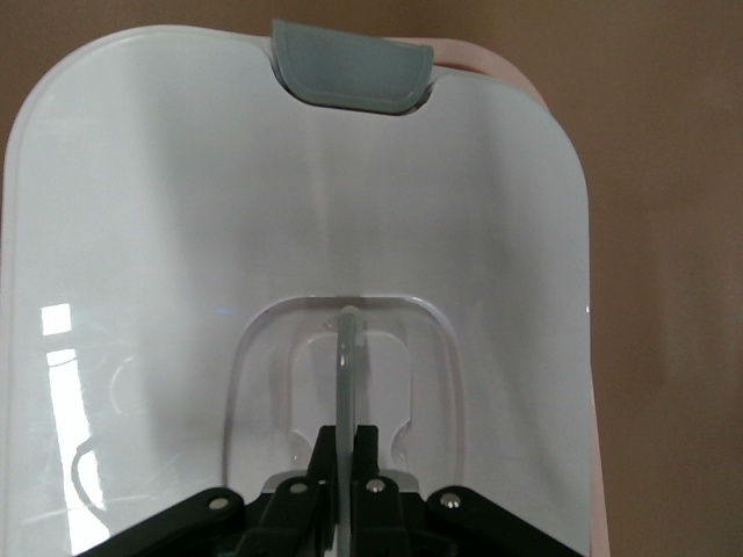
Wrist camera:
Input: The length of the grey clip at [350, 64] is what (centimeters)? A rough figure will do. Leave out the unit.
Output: 7
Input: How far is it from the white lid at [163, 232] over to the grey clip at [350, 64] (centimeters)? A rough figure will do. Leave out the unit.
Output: 11
